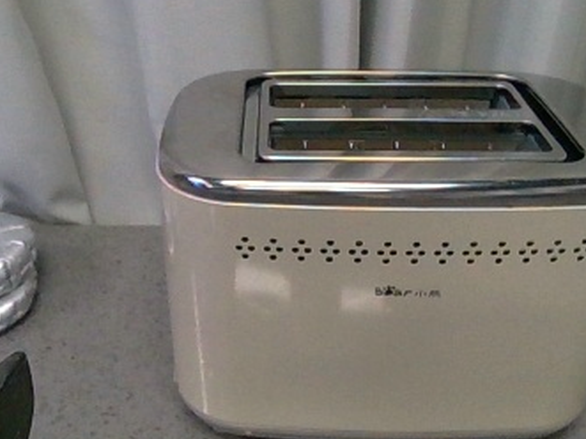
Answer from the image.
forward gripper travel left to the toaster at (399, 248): 0.20 m
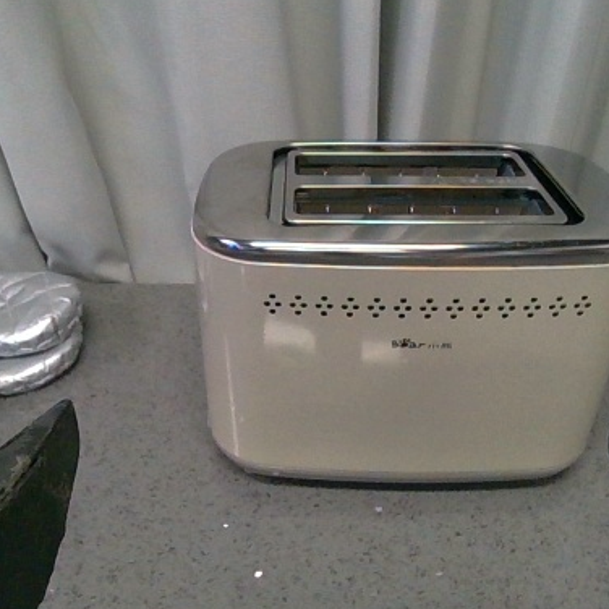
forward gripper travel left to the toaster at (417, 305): 0.20 m
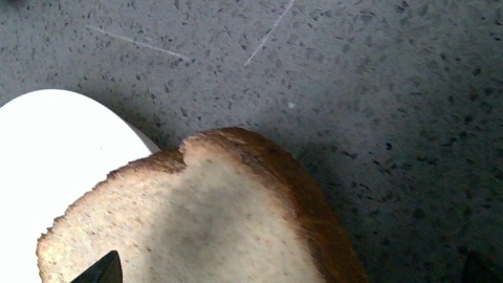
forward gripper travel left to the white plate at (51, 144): 0.09 m
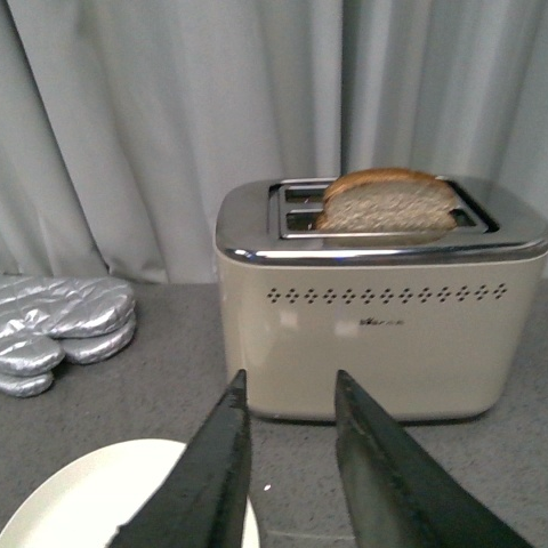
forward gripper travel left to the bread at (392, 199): 0.24 m
